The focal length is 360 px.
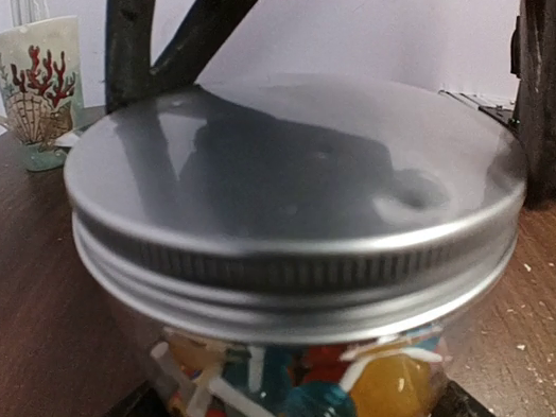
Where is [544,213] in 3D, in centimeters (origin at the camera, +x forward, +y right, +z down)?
(21.6, 20.0, 0.2)

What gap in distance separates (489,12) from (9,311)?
0.728m

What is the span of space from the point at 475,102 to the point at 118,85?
0.588m

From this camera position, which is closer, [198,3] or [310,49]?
[198,3]

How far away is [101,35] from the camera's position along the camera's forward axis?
0.509m

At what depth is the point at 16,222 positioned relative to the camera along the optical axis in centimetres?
22.1

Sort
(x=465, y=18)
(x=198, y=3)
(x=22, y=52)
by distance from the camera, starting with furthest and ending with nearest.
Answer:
(x=465, y=18) → (x=22, y=52) → (x=198, y=3)

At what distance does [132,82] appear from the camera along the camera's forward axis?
0.078 meters

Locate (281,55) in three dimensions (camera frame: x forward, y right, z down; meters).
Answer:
(0.536, 0.004, -0.244)

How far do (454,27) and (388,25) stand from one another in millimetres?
121

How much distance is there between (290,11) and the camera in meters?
0.501

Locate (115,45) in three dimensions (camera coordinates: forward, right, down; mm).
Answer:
(74, -39, -39)

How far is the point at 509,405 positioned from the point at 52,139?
380 mm

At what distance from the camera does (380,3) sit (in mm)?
491

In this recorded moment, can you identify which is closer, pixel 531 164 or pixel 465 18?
pixel 531 164

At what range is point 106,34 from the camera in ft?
0.242

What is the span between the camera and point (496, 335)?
0.431 feet

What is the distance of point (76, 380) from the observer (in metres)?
0.118

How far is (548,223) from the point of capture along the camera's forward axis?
0.206 m

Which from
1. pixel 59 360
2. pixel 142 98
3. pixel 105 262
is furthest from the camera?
pixel 59 360

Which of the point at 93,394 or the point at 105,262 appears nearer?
the point at 105,262

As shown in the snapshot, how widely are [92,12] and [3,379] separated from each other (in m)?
0.584

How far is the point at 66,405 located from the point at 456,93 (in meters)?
0.664
